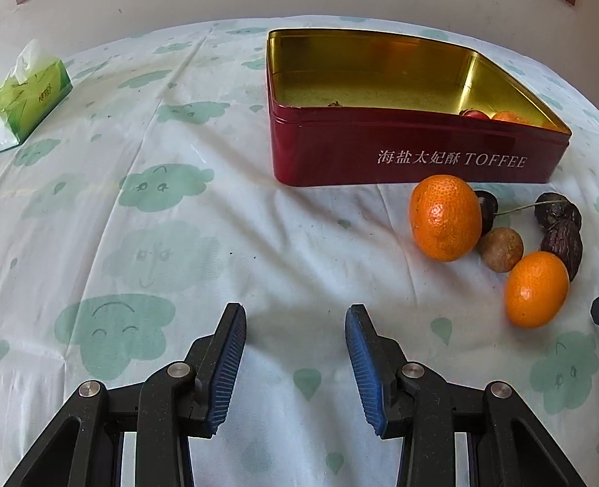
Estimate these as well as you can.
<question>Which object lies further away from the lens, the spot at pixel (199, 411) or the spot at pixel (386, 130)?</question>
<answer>spot at pixel (386, 130)</answer>
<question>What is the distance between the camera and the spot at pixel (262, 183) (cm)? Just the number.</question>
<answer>17.9</answer>
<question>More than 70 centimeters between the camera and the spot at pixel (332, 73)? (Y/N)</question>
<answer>N</answer>
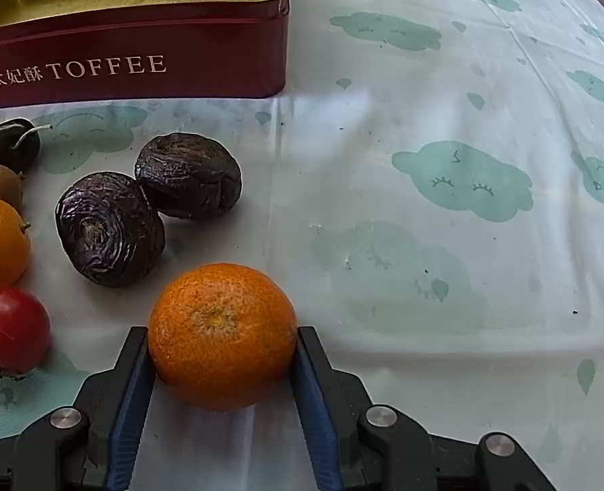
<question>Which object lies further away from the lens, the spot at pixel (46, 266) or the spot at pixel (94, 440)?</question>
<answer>spot at pixel (46, 266)</answer>
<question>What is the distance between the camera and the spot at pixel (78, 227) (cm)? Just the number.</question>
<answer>11.8</answer>
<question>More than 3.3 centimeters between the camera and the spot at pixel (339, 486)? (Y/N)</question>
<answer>Y</answer>
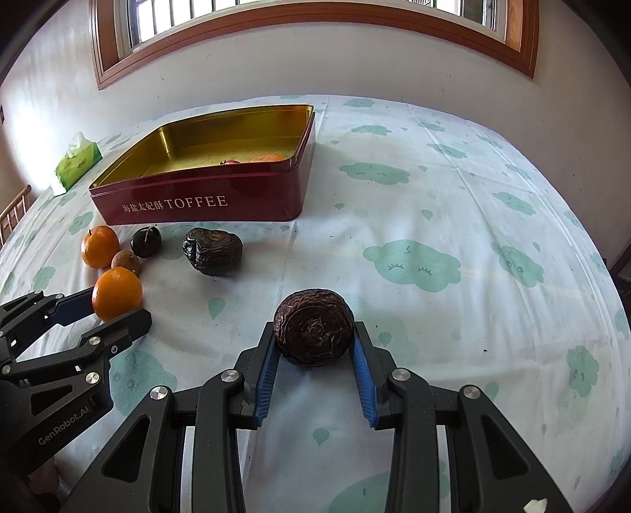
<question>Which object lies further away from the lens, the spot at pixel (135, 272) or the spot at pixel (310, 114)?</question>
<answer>spot at pixel (310, 114)</answer>
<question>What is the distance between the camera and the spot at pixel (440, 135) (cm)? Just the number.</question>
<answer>33.5</answer>
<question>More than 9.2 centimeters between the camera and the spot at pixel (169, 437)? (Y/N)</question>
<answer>N</answer>
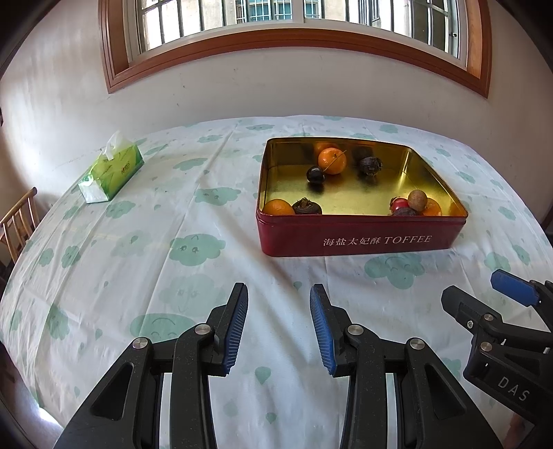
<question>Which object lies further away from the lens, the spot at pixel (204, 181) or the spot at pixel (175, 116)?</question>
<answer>spot at pixel (175, 116)</answer>
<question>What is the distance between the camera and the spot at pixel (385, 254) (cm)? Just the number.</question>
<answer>20.0</answer>
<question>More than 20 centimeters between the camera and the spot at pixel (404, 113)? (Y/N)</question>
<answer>Y</answer>
